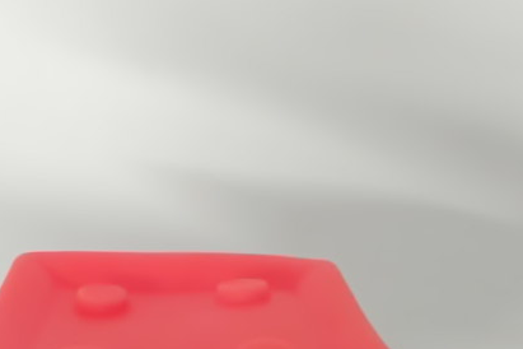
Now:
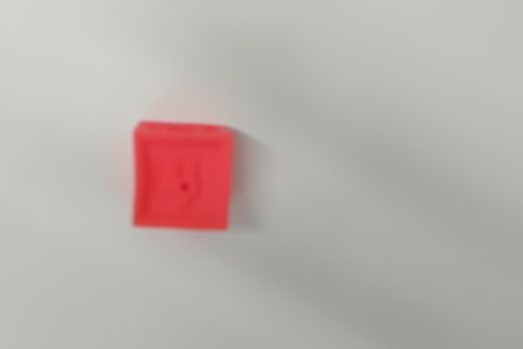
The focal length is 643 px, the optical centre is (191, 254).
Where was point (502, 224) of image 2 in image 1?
out of view
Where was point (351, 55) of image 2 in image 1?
[508, 92]
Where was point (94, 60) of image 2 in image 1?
[6, 207]
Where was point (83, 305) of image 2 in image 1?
out of view
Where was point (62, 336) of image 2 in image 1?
out of view
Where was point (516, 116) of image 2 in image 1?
out of view
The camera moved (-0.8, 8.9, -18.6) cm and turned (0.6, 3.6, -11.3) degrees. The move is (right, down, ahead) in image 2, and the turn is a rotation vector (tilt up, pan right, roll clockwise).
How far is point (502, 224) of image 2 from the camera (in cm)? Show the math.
Match in image 1: out of view, so can't triangulate
Estimated depth ≈ 40.7 cm
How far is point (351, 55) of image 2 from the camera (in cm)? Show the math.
Match in image 1: (508, 92)
Lens distortion: small
Without the rotation = (508, 92) rotated by (-0.6, -3.6, 11.3) degrees = (483, 163)
Shift in x = 483 - 351 = 132 px
Pixels from centre = 483 - 191 = 292 px
Depth = (focal length * move right - pixels from centre * move ahead) / shift = (643 * (-0.8) - 292 * (-18.6)) / 132 = (-514.4 - (-5431.2)) / 132 = 4916.8 / 132 = 37.2 cm
